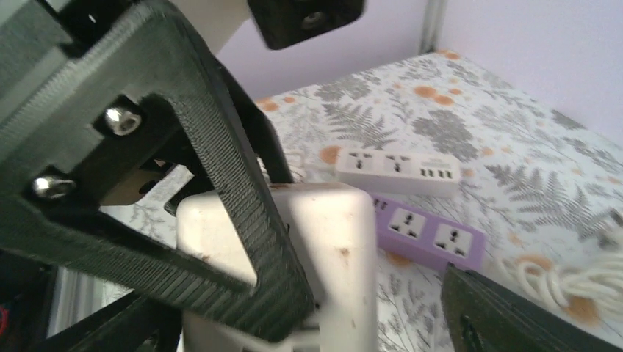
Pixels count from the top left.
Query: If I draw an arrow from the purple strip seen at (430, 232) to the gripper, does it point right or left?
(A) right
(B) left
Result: B
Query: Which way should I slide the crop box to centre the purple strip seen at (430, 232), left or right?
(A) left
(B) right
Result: B
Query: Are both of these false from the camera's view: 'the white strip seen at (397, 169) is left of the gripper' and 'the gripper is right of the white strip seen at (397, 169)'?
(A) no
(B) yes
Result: B
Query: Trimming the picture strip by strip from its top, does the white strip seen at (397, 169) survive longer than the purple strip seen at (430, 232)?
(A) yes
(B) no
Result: B
